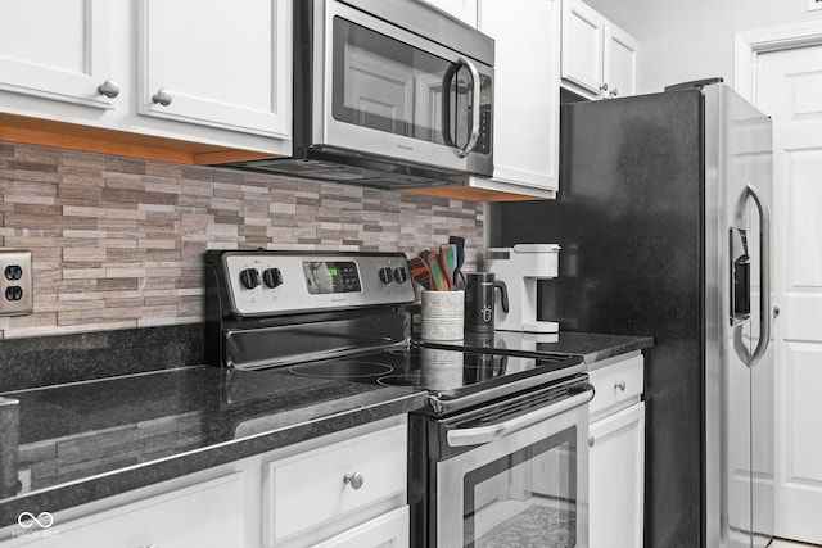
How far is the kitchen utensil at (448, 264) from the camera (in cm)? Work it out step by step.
Endpoints: (446, 243), (450, 291)
Physical size ~ 14.9 cm
Size in pixels = sqrt((450 - 446)**2 + (291 - 243)**2) = 48 px
Focal length ~ 750 px
Distance = focal length * physical size / size in pixels = 750 * 14.9 / 48 = 232.8 cm
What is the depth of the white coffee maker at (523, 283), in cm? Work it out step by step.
Endpoints: (523, 243), (523, 332)
Physical size ~ 30.9 cm
Size in pixels = 332 - 243 = 89 px
Distance = focal length * physical size / size in pixels = 750 * 30.9 / 89 = 260.4 cm
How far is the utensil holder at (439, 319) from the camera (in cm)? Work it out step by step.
Endpoints: (441, 291), (441, 342)
Physical size ~ 15.6 cm
Size in pixels = 342 - 291 = 51 px
Distance = focal length * physical size / size in pixels = 750 * 15.6 / 51 = 229.4 cm
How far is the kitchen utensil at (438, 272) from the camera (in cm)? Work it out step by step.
Endpoints: (435, 249), (440, 291)
Physical size ~ 13.3 cm
Size in pixels = sqrt((440 - 435)**2 + (291 - 249)**2) = 42 px
Distance = focal length * physical size / size in pixels = 750 * 13.3 / 42 = 237.5 cm
